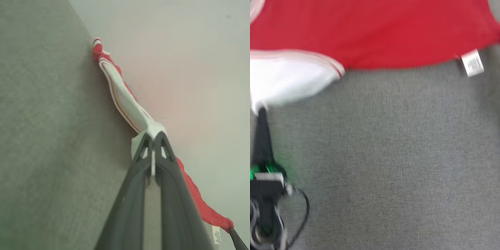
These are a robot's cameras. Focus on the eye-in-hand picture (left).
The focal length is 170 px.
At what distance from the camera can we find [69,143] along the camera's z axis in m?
0.129

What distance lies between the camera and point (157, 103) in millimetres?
487

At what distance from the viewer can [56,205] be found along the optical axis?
0.102 m

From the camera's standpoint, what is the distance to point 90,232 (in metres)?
0.113

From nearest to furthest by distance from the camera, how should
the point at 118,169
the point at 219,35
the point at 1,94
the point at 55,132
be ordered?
the point at 1,94
the point at 55,132
the point at 118,169
the point at 219,35

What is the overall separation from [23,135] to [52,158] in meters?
0.022

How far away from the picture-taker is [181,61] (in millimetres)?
413

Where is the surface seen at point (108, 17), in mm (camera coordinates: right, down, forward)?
(-35, -240, 390)

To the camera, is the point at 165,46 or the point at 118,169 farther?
the point at 165,46

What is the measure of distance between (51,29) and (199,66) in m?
0.357

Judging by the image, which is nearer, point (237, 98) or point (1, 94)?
point (1, 94)

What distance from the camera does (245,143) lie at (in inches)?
19.50

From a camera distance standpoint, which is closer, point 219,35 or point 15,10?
point 15,10

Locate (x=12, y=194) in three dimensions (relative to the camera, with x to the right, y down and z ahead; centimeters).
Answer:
(-5.5, 3.4, 8.7)

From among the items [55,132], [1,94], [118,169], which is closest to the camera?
[1,94]

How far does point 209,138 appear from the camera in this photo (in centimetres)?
51.5

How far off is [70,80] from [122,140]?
0.083 metres

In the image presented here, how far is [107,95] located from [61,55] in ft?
0.215

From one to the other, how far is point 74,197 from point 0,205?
0.042m

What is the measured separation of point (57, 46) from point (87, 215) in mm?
150

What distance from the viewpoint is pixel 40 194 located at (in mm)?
98

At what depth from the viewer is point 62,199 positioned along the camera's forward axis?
107mm

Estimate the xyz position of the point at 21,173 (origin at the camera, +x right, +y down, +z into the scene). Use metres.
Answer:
(-0.054, 0.026, 0.095)
